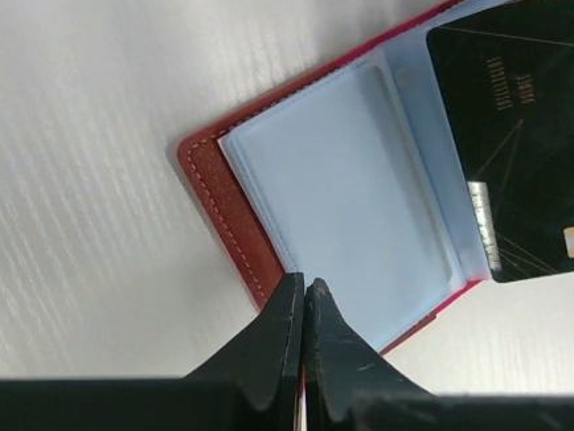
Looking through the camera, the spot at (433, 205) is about 18.2 centimeters away.
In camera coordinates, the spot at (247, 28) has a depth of 15.7 centimeters.
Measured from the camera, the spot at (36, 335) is 14.8 centimeters away.
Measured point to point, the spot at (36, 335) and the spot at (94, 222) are 3.6 centimeters apart.
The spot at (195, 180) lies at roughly 15.5 centimeters from the camera.
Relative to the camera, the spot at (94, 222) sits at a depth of 14.9 centimeters.
